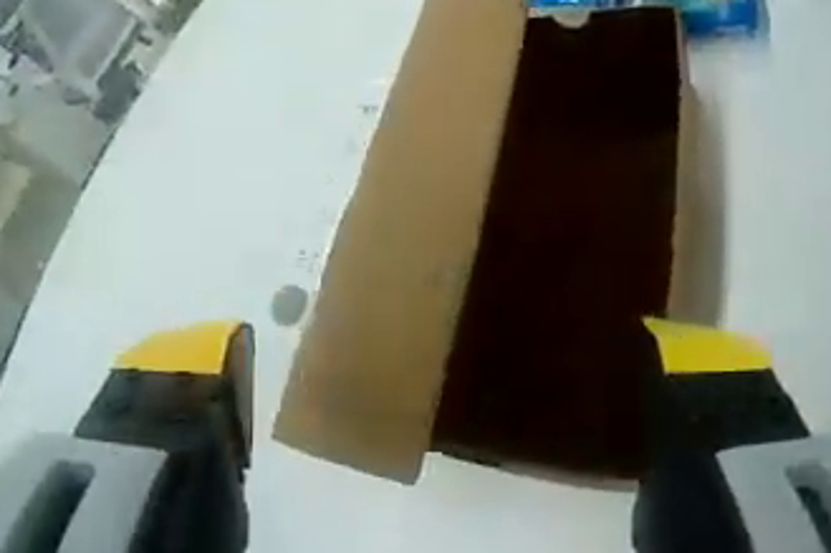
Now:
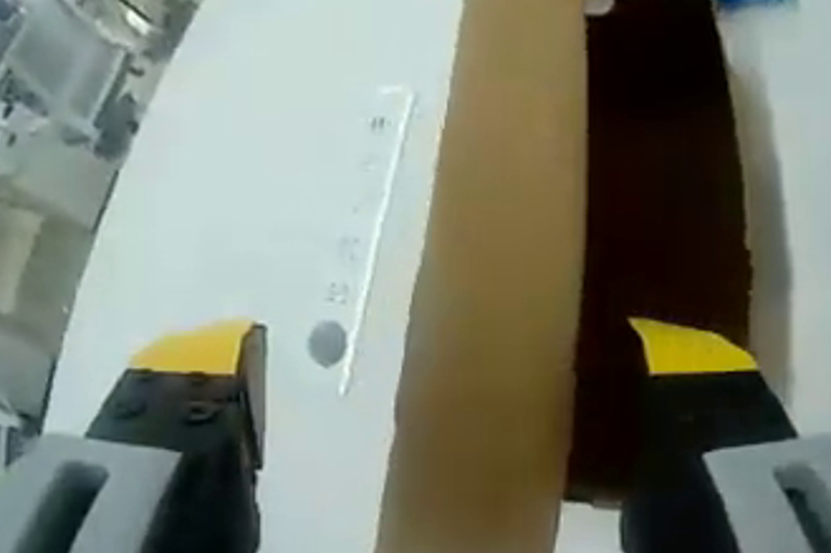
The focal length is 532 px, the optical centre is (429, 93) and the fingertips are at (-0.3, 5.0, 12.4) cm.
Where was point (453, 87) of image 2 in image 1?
[394, 90]
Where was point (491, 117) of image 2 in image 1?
[426, 120]
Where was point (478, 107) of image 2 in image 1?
[414, 110]
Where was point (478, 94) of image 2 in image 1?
[417, 97]
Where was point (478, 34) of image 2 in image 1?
[430, 37]
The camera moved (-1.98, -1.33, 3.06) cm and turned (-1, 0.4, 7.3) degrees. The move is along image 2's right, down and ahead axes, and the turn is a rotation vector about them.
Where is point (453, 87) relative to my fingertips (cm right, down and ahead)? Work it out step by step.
Same point in image 1: (394, 90)
Lens distortion: small
Corrected for the turn = (394, 90) rotated by (1, -0.4, -7.3) degrees = (390, 85)
Parallax in x = 390 - 453 = -63 px
Pixels from centre = 390 - 429 = -39 px
Depth = (focal length × move right - pixels from centre × move ahead) / parallax = (532 × (-1.98) - (-39) × 3.06) / (-63) = (-1053.36 - (-119.34)) / (-63) = -934.02 / (-63) = 14.8 cm
Right of the camera = (x - centre x) × depth / focal length = (453 - 429) × 14.8 / 532 = 0.7 cm
Down from the camera = (y - centre y) × depth / focal length = (87 - 93) × 14.8 / 532 = -0.2 cm
From the fingertips = (right, down, depth) - fingertips = (0.7, -0.2, 14.8) - (-0.3, 5.0, 12.4) = (1.0, -5.2, 2.4) cm
Between the fingers? no
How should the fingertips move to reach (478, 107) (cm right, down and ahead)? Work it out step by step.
Same point in image 1: (414, 110)
Lens distortion: small
Corrected for the turn = (414, 110) rotated by (1, -0.4, -7.3) degrees = (412, 103)
Parallax in x = 412 - 478 = -66 px
Pixels from centre = 412 - 429 = -17 px
Depth = (focal length × move right - pixels from centre × move ahead) / parallax = (532 × (-1.98) - (-17) × 3.06) / (-66) = (-1053.36 - (-52.02)) / (-66) = -1001.34 / (-66) = 15.2 cm
Right of the camera = (x - centre x) × depth / focal length = (478 - 429) × 15.2 / 532 = 1.4 cm
Down from the camera = (y - centre y) × depth / focal length = (107 - 93) × 15.2 / 532 = 0.4 cm
From the fingertips = (right, down, depth) - fingertips = (1.4, 0.4, 15.2) - (-0.3, 5.0, 12.4) = (1.7, -4.6, 2.8) cm
Between the fingers? no
